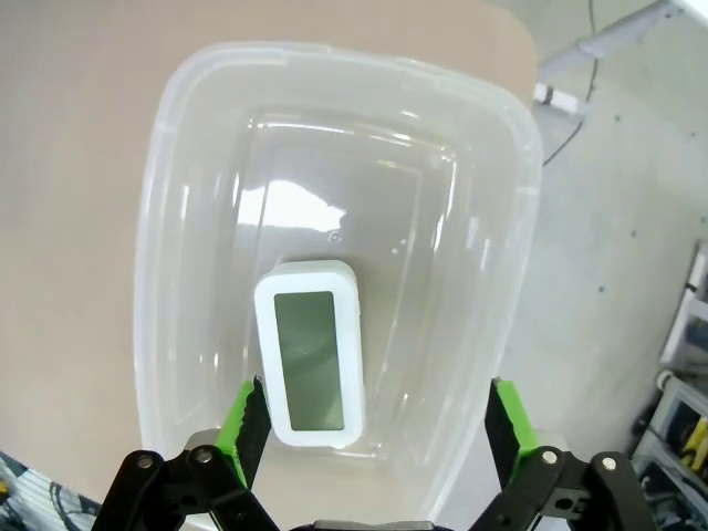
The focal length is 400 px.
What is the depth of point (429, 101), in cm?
21.4
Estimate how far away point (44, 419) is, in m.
0.349
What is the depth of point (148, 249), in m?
0.202
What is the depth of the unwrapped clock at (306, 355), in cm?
26.3
